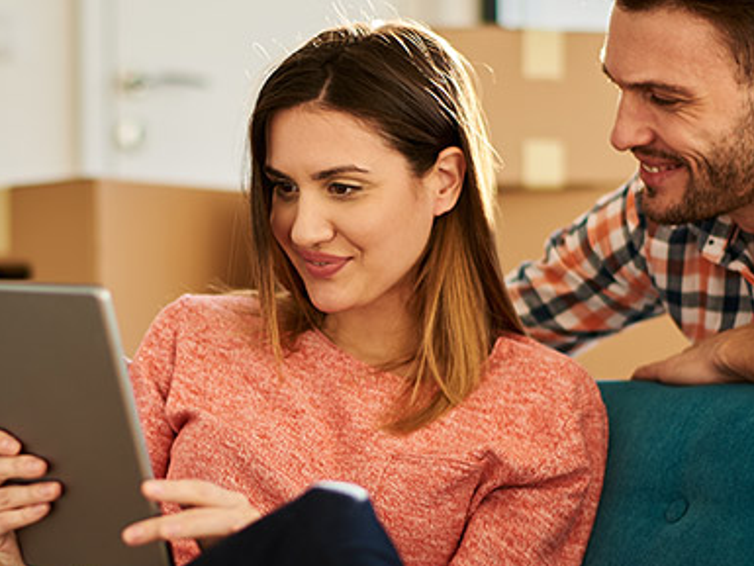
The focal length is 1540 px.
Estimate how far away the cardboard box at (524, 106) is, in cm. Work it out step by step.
Endpoints: (441, 30), (627, 175)
Physical size ≈ 36.2 cm
Size in pixels = √((627 − 441)² + (175 − 30)²) = 236 px
Depth = focal length × physical size ÷ size in pixels = 1540 × 36.2 ÷ 236 = 236.2 cm
